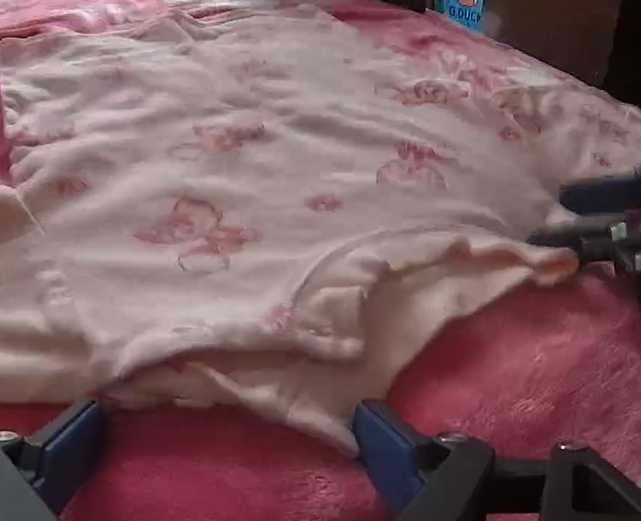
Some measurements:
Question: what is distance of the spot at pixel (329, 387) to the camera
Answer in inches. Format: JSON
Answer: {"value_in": 6.2}

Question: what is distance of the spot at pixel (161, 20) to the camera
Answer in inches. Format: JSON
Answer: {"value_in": 16.5}

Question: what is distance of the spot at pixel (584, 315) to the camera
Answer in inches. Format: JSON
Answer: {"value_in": 7.7}

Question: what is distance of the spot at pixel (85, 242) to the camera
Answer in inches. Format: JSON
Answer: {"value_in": 8.0}

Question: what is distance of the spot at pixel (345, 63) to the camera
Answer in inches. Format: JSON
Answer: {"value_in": 14.8}

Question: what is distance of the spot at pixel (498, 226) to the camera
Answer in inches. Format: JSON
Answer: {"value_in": 9.4}

